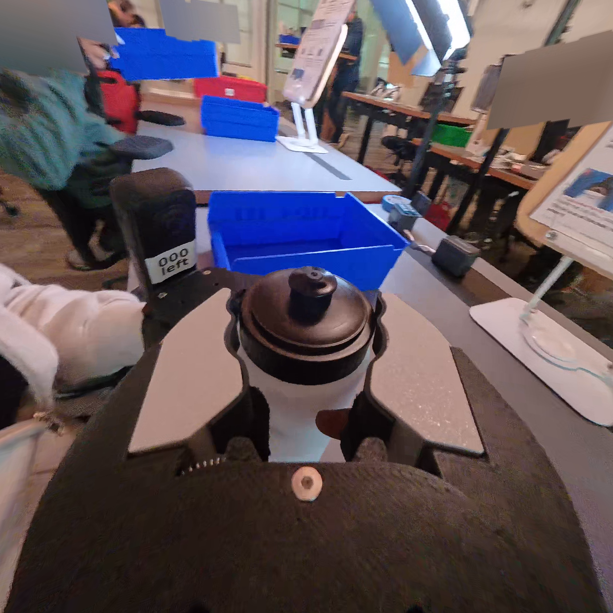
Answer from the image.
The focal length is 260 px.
> Guess how far pixel (267, 393) is from the lens.
approximately 0.13 meters
> Pixel (183, 238) is how far from pixel (474, 163)?
approximately 1.99 meters
> Which object has the greater depth, pixel (28, 274) or pixel (465, 86)?
pixel (465, 86)
> What's the distance from my viewpoint to pixel (115, 225)?
approximately 0.91 meters
> I'd like the distance from the camera to pixel (474, 163).
approximately 1.59 meters
> How much is the distance from pixel (267, 393) to pixel (465, 86)?
approximately 6.24 meters
> For the log: distance between pixel (115, 225) and pixel (49, 239)?
approximately 1.15 meters
